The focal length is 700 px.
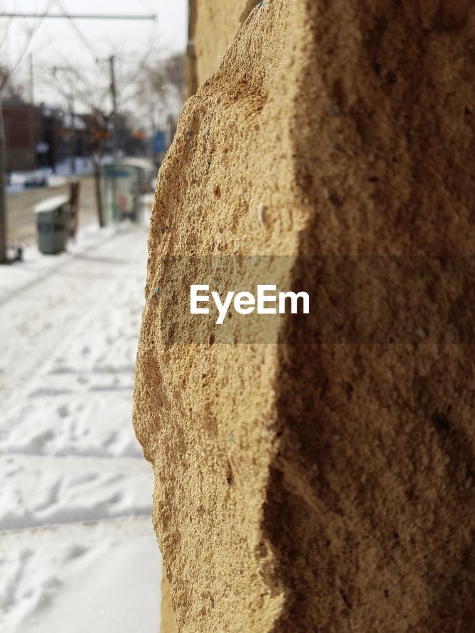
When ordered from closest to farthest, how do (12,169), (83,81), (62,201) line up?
(62,201), (83,81), (12,169)

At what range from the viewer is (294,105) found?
2.69 ft

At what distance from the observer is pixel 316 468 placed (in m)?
0.86

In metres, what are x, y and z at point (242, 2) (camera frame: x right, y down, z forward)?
(0.01, -0.59, 1.29)

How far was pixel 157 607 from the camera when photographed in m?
2.38

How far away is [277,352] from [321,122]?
276mm

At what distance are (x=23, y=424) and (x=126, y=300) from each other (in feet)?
10.6

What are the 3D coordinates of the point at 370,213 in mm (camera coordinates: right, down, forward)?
(158, -123, 827)

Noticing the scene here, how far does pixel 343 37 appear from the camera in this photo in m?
0.80

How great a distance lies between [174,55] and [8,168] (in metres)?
10.5

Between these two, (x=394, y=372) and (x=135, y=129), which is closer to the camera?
(x=394, y=372)

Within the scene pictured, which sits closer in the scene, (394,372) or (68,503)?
(394,372)

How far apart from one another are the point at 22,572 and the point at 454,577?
202 cm

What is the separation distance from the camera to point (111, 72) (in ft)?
49.8

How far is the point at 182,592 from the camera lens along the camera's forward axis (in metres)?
1.23

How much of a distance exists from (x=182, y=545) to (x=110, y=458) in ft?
7.64

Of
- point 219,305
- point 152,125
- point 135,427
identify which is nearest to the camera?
point 219,305

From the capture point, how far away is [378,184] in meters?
0.82

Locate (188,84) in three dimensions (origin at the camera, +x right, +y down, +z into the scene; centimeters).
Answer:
(-19, -92, 274)

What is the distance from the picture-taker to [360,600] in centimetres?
93

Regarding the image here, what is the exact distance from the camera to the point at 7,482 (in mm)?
3168

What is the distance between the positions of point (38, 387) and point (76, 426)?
0.73 meters

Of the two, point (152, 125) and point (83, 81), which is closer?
point (83, 81)
